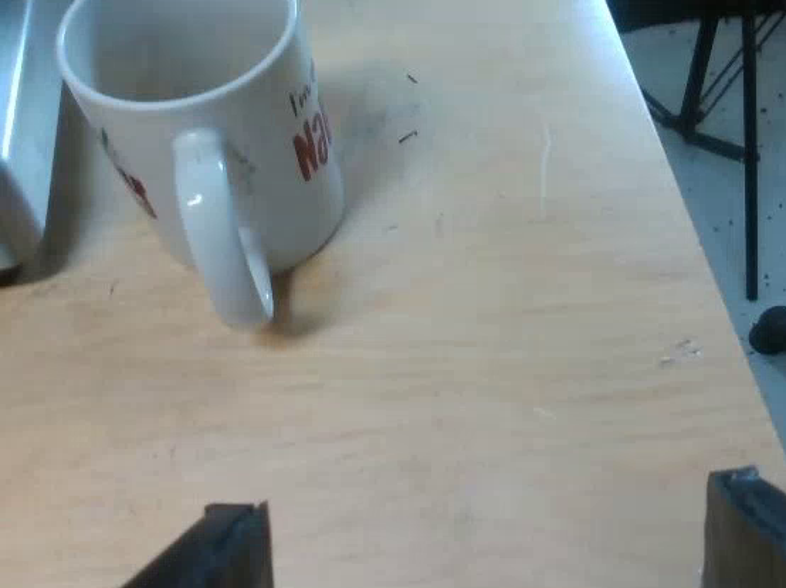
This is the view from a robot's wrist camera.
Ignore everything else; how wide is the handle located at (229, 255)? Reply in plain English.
The span of the handle located at (229, 255) from edge to edge is 1.8 cm.

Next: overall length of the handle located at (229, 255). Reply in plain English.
From one end to the other, the handle located at (229, 255) is roughly 6.8 cm.

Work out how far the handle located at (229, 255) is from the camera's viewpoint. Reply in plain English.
The estimated depth of the handle located at (229, 255) from the camera is 27.9 cm.

